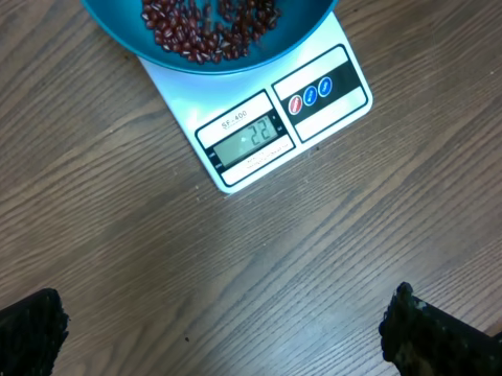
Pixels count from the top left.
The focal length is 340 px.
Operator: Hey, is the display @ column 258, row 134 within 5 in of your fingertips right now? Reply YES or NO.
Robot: NO
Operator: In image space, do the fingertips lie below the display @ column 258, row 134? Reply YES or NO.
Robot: YES
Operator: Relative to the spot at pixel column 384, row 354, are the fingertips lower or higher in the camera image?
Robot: higher
